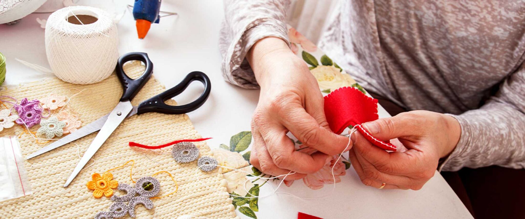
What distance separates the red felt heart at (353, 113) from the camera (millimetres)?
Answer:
Roughly 504 millimetres.
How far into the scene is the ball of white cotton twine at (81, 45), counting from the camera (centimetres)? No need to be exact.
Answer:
The depth is 50 centimetres.
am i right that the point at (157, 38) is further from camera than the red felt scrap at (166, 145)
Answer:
Yep
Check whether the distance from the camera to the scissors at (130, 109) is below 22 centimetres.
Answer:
Nope
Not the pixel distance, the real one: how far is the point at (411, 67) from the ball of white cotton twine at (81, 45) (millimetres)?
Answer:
I get 447 millimetres.
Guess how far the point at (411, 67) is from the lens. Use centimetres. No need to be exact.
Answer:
It's about 70 centimetres away.
